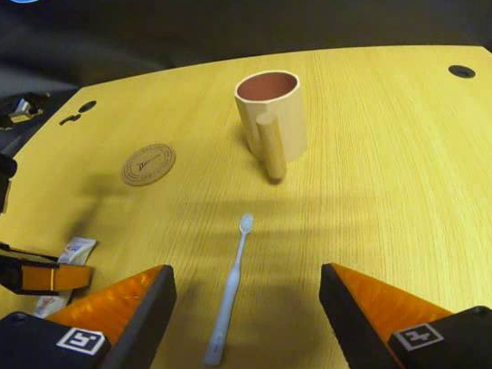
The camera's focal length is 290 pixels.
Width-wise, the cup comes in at 7 cm.
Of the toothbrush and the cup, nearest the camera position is the toothbrush.
